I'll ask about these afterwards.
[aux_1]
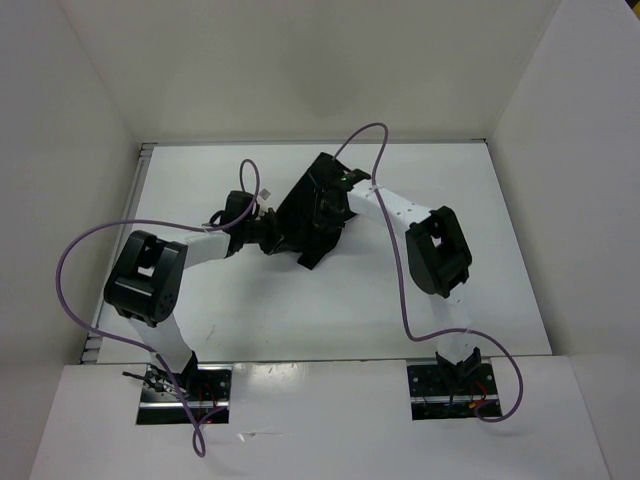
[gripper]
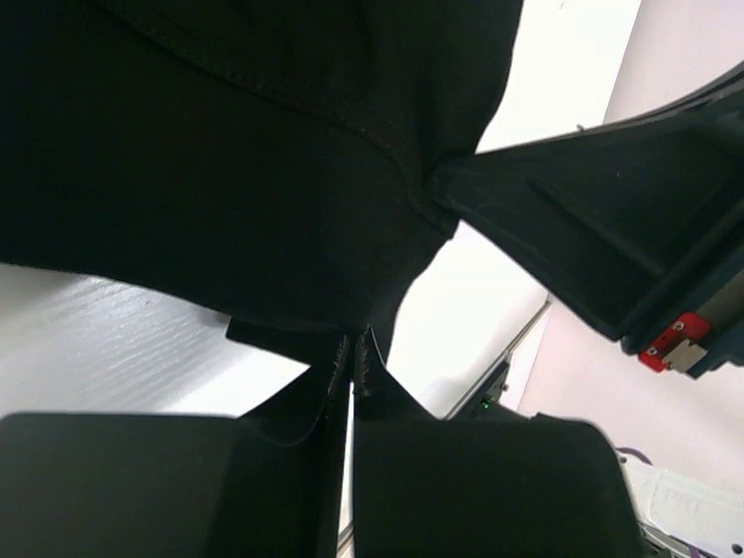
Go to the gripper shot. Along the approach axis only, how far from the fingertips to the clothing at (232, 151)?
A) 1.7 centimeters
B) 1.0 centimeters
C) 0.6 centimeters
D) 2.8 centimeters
D) 2.8 centimeters

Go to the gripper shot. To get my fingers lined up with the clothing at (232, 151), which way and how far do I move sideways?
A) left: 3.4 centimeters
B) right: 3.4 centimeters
A) left: 3.4 centimeters

